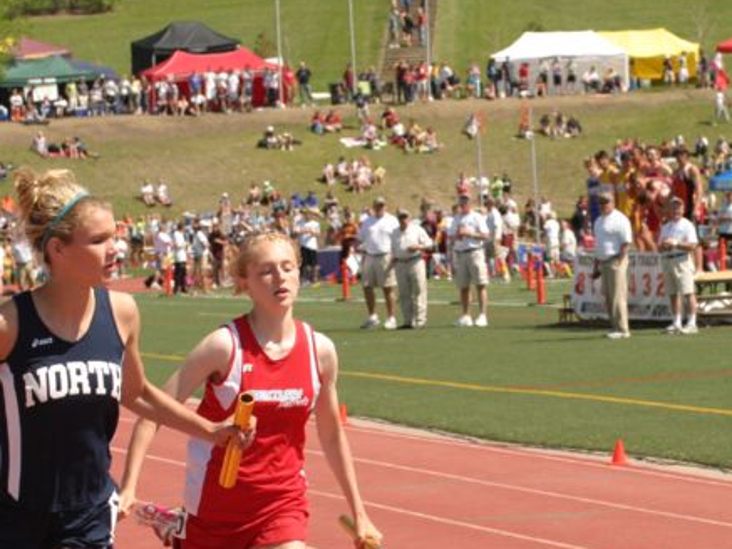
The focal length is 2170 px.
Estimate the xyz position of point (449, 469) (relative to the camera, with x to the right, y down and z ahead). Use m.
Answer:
(0.65, 1.52, 16.79)

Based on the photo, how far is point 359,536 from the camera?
7343 millimetres

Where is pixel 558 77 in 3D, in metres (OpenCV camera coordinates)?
(6.69, -6.84, 75.31)

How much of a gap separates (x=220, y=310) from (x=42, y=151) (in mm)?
26067

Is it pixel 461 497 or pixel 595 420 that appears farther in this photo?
pixel 595 420

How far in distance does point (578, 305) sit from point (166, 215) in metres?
34.5

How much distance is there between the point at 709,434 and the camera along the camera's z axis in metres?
18.0

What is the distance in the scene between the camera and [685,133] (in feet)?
231

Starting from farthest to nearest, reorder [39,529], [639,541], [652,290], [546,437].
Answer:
1. [652,290]
2. [546,437]
3. [639,541]
4. [39,529]

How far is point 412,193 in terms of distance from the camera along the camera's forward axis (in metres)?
65.9

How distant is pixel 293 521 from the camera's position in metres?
7.24

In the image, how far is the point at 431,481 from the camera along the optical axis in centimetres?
1611

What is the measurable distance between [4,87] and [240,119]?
938 centimetres

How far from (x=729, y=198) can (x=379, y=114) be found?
23.4 meters

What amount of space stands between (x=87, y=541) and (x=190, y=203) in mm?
59400

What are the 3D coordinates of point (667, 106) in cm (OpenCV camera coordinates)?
(1022, -572, 7333)

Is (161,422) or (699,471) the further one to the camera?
(699,471)

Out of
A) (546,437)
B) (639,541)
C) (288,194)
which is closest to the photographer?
(639,541)

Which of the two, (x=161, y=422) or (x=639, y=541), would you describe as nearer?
(x=161, y=422)

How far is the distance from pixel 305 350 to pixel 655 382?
50.9ft

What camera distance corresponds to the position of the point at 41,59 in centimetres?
7951

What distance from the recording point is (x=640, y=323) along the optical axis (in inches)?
1197

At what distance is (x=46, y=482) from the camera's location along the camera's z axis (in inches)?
249
